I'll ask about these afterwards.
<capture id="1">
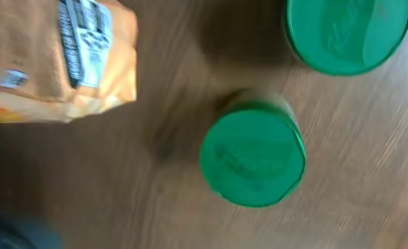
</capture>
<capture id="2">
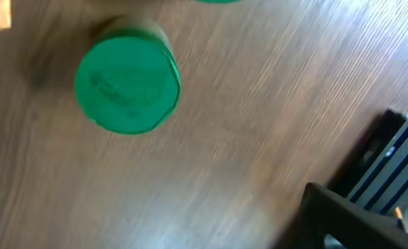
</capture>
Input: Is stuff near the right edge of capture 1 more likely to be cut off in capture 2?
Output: No
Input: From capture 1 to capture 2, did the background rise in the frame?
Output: Yes
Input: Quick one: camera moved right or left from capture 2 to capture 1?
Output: Left
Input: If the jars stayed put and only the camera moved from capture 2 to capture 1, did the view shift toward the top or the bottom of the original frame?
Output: The top
